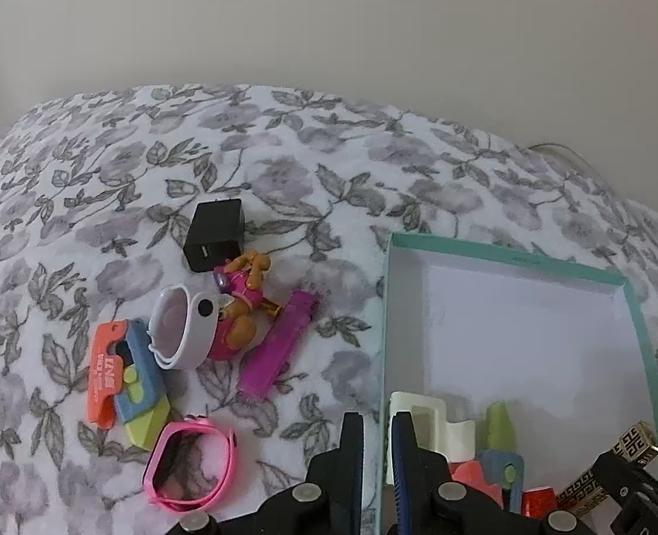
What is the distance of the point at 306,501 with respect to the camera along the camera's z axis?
6.4cm

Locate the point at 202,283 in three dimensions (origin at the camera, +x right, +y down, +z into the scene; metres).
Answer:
(-0.097, 0.009, 0.263)

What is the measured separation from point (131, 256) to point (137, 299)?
0.05 metres

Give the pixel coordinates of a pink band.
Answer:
(190, 465)

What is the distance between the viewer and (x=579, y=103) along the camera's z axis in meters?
0.35

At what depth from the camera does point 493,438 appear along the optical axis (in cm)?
17.4

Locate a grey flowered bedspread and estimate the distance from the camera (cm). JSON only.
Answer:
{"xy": [81, 175], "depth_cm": 35.7}

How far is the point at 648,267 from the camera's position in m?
0.30

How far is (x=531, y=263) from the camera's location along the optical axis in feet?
0.85

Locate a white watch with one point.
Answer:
(181, 327)

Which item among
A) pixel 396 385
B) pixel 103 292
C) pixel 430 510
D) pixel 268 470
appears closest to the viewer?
pixel 430 510

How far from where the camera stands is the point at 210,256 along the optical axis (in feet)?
0.84

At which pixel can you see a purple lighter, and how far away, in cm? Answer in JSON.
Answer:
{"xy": [277, 350], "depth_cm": 22.2}

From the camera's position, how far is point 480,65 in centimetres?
37.4

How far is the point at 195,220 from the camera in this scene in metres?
0.27

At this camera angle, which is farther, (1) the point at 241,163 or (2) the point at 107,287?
(1) the point at 241,163

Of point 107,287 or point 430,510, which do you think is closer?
point 430,510

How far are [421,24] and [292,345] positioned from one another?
0.40 metres

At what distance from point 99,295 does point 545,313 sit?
0.37 metres

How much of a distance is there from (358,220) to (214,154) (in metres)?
0.18

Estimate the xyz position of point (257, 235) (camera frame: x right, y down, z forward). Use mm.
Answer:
(-58, -27, 290)

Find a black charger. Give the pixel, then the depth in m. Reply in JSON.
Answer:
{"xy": [214, 233], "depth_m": 0.254}
